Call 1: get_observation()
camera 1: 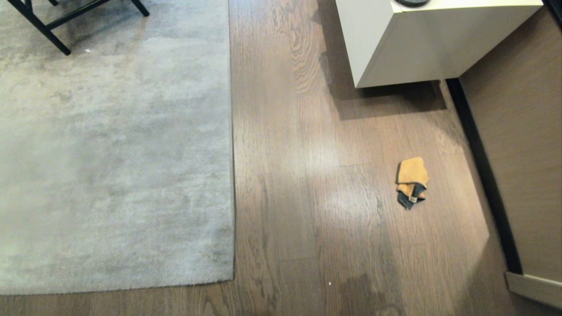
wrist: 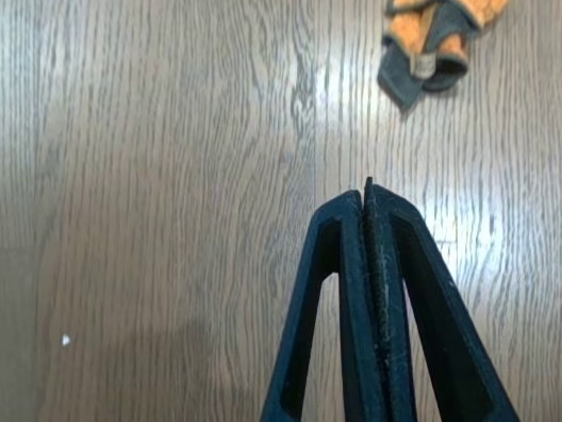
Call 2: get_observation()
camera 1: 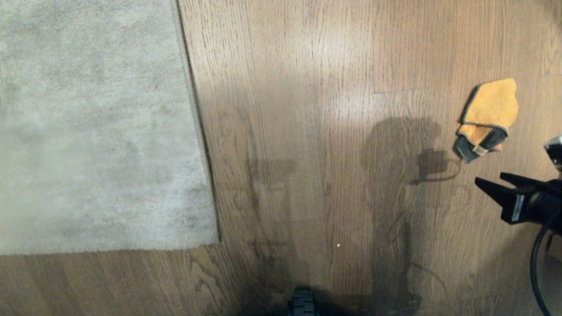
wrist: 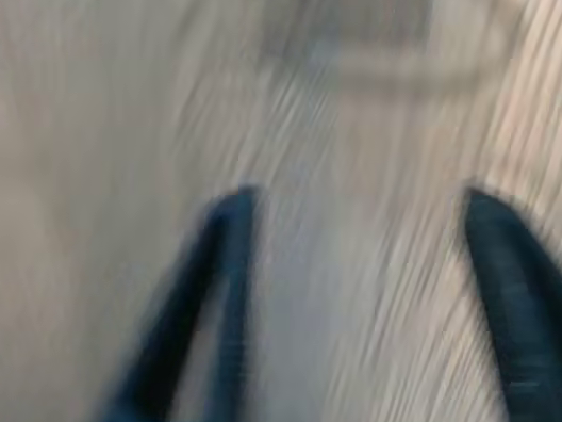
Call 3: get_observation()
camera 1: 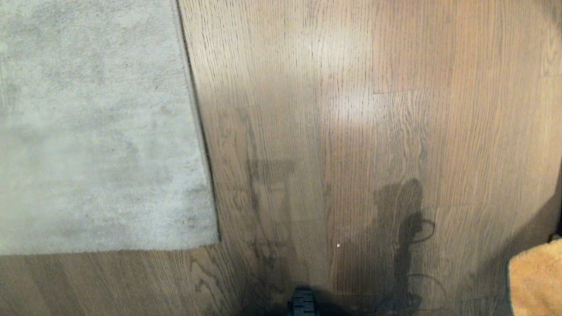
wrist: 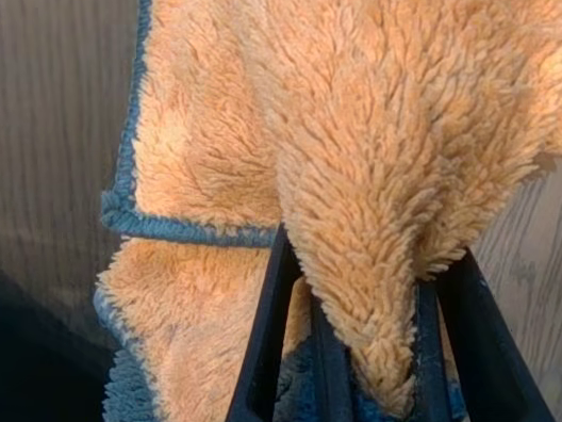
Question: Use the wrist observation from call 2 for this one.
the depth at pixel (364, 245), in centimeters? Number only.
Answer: 32.8

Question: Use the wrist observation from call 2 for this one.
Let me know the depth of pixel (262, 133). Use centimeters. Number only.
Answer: 30.0

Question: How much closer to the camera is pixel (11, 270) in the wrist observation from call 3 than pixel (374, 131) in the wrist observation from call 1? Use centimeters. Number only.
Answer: 10.7

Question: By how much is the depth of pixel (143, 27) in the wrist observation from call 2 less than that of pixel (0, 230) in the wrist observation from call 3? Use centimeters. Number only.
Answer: 21.2

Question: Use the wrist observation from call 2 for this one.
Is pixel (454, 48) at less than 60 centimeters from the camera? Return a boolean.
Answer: true

